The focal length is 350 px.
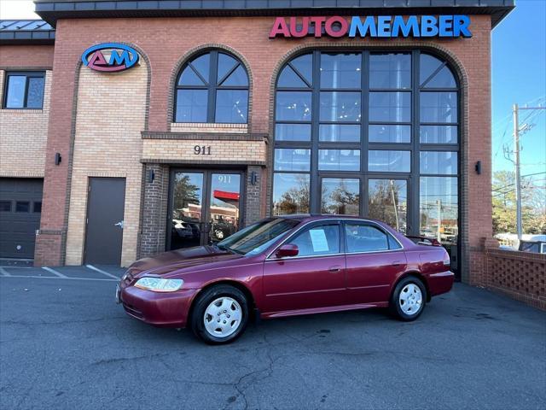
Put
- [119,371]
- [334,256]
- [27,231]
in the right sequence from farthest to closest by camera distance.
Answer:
1. [27,231]
2. [334,256]
3. [119,371]

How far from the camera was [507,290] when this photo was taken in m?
7.20

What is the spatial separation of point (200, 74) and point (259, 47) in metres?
1.81

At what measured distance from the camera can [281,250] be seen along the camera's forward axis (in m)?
4.32

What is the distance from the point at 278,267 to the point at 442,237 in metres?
6.41

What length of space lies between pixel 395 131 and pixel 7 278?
9.84 metres

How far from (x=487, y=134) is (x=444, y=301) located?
4815mm

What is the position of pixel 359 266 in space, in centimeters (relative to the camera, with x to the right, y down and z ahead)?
(119, 84, 478)

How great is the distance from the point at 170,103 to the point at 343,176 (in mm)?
5081

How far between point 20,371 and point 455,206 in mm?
9299

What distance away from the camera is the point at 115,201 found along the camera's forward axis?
374 inches

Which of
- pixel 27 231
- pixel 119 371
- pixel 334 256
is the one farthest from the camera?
pixel 27 231

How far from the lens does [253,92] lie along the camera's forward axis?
936 cm

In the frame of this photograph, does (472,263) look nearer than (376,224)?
No

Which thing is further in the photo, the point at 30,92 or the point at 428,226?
the point at 30,92

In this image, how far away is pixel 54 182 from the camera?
31.0 feet

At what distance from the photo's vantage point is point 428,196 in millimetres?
9133

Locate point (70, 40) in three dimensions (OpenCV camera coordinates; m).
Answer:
(-5.71, -4.63, 9.81)

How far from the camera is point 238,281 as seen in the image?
4098 mm

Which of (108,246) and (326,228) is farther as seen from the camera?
(108,246)

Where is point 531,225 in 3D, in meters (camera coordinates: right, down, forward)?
(30.54, 2.47, 41.19)

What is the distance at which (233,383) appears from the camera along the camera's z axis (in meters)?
3.17

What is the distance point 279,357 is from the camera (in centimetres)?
375
